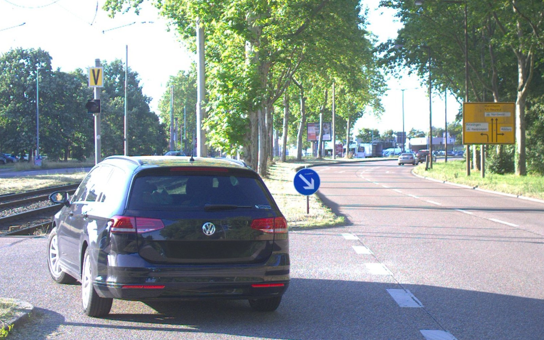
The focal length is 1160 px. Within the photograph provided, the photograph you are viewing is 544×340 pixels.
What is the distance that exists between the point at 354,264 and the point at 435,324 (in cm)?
554

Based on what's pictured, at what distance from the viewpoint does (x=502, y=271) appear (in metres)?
15.2

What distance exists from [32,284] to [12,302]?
223 centimetres

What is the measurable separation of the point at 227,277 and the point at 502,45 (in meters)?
70.7

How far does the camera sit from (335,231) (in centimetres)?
2273

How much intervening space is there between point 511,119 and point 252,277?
54.2 m

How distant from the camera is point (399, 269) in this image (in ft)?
50.3

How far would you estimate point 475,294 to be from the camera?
12.7 metres

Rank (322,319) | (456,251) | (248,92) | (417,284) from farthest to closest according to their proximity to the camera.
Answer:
(248,92) > (456,251) > (417,284) > (322,319)

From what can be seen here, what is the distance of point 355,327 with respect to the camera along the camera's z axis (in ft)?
33.3

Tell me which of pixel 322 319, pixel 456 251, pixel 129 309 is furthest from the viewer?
pixel 456 251

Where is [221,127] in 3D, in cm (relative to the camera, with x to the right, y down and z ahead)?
(-158, -130, 3565)

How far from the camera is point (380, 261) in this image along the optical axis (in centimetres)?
1644

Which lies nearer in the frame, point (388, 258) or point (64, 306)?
point (64, 306)

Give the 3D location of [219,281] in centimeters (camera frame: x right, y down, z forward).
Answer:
(-43, 90, 940)

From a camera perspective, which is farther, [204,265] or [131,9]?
[131,9]

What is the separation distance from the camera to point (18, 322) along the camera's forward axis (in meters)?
9.61

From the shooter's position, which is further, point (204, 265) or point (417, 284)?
point (417, 284)

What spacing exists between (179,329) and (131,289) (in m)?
0.71

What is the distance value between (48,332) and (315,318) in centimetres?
246

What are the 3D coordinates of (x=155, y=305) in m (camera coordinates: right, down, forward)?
(-0.94, 1.09, 9.35)

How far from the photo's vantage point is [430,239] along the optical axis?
20652mm

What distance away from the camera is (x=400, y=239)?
20814 millimetres
